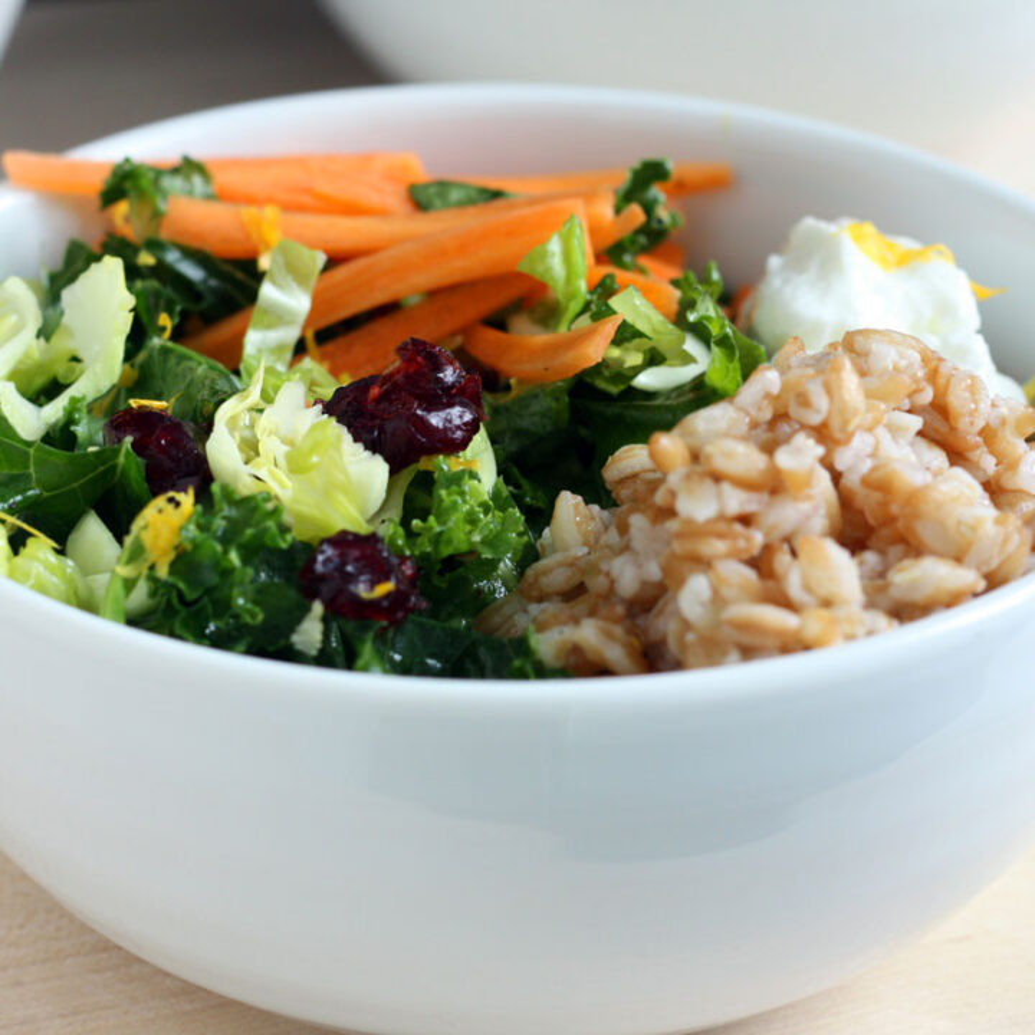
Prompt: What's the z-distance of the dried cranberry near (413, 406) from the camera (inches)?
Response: About 9.1 in.

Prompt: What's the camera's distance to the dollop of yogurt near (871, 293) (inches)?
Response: About 10.7 in.

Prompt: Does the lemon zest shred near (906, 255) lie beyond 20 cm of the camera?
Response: Yes.

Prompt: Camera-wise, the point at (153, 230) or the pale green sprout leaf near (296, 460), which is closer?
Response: The pale green sprout leaf near (296, 460).

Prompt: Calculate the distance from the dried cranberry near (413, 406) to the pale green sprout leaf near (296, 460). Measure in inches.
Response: About 0.5 in.

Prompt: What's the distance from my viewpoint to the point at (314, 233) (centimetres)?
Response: About 28.2 cm.

